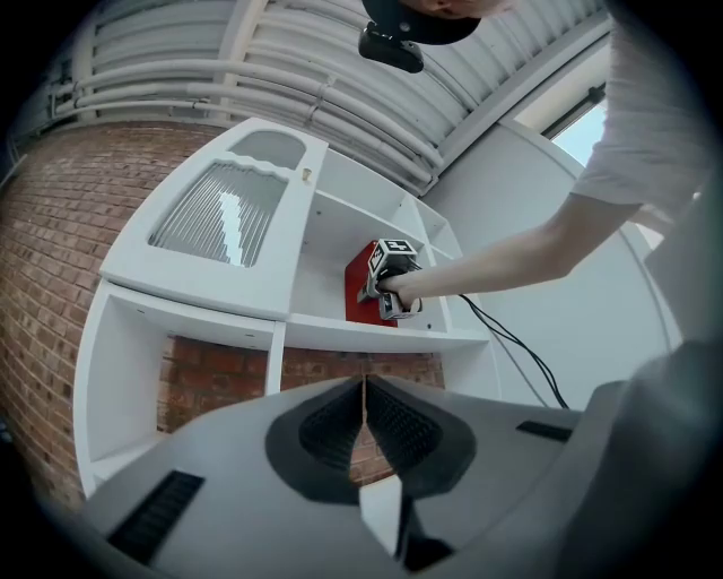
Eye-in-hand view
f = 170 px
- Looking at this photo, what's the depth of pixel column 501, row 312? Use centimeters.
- Pixel column 501, row 312 sits about 71.1 centimeters away.
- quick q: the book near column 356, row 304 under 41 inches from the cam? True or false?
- True
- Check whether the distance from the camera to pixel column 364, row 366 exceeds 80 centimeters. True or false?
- False
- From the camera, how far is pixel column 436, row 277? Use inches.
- 11.4 inches or so.
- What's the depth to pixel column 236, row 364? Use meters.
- It's roughly 0.332 meters from the lens.
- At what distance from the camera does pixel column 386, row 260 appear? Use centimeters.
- 33.8 centimeters, roughly.
